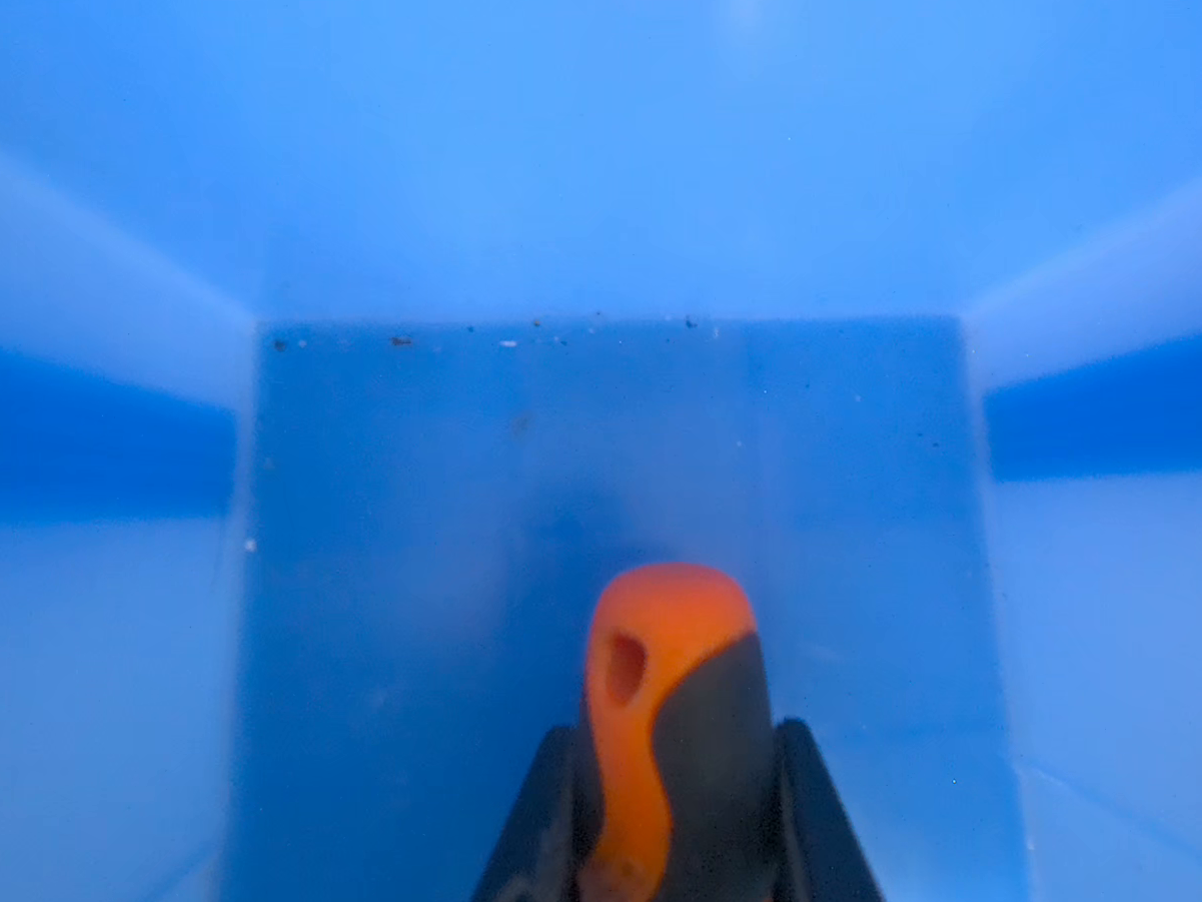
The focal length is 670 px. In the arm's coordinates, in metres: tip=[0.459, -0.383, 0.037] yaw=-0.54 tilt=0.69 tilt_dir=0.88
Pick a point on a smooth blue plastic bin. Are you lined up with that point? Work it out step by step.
Smooth blue plastic bin: pixel (153, 509)
Spot straight below the gripper: (663, 763)
Offset right in the picture ≈ -0.067 m
Offset up in the picture ≈ 0.033 m
Picture right, in the arm's axes = (cos(yaw), sin(yaw)) = (cos(-0.54), sin(-0.54)) = (0.858, -0.514)
Picture up, in the arm's axes = (-sin(yaw), cos(yaw)) = (0.514, 0.858)
Move = offset right · picture right + offset up · picture up = -0.067 · (0.858, -0.514) + 0.033 · (0.514, 0.858) = (-0.041, 0.063) m
New position = tip + move = (0.459, -0.383) + (-0.041, 0.063) = (0.418, -0.320) m
Length of the move = √((-0.041)² + 0.063²) = 0.075 m
Lined up (within 0.02 m)? 0.075 ≥ 0.02, so no
